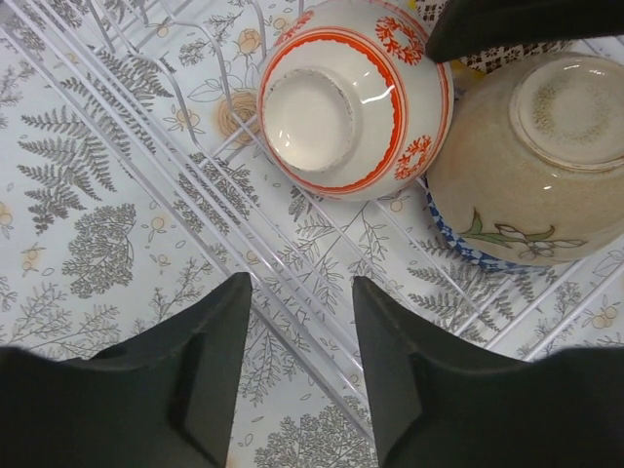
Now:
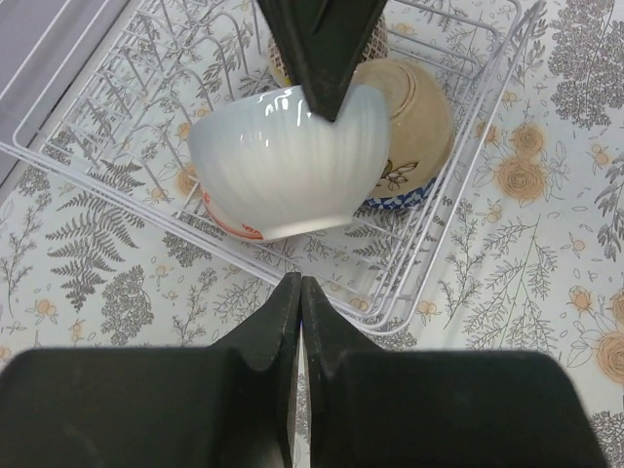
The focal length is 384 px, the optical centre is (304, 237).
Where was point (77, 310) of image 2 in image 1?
[38, 232]
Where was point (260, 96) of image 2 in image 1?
moved
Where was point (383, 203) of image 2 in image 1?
[482, 260]
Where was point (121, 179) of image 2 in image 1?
[142, 77]
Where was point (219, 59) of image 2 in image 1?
out of view
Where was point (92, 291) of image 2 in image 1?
[63, 214]
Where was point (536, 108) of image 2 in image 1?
out of view
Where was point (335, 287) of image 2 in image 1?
hidden
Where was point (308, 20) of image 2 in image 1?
moved
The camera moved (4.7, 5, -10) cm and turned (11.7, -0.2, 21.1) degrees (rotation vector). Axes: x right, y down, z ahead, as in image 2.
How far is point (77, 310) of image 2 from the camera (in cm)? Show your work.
Match in image 1: (38, 232)
Lens distortion: small
Without the rotation = (38, 232) rotated by (-11.7, 0.2, -21.1) degrees = (59, 411)
Disparity in y = 411 - 310 = 101 px
Pixels from centre = 411 - 237 = 174 px
Depth = (focal length * move down - pixels from centre * move ahead) / disparity = (384 * 5 - 174 * (-10)) / 101 = (1920 - (-1740)) / 101 = 3660 / 101 = 36.2 cm
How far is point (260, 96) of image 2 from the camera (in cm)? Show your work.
Match in image 1: it moved, so can't triangulate
Depth ≈ 17.2 cm
